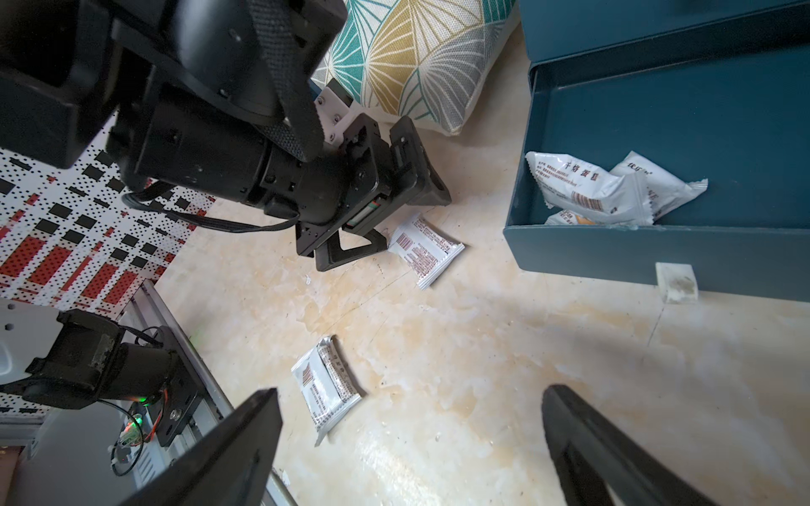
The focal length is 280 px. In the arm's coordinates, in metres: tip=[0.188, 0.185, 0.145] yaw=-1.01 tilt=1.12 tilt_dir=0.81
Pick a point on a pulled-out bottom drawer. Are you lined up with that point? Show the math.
Pulled-out bottom drawer: pixel (702, 109)
Where the gripper would land, going straight down: (498, 433)
Error right in the image ~ 0.198 m
Error up in the image ~ 0.201 m
Image right, in the arm's axes = (cos(yaw), sin(yaw)) = (cos(-1.01), sin(-1.01)) = (0.532, -0.847)
Image up, in the arm's axes = (-sin(yaw), cos(yaw)) = (0.847, 0.532)
Move = error right * image right + error up * image up = 0.198 * (0.532, -0.847) + 0.201 * (0.847, 0.532) = (0.276, -0.061) m
Goal = tip + move = (0.188, 0.185) + (0.276, -0.061) = (0.464, 0.124) m
Length of the move = sqrt(0.276**2 + (-0.061)**2) = 0.283 m
Lined up (within 0.02 m)? 0.283 >= 0.02, so no
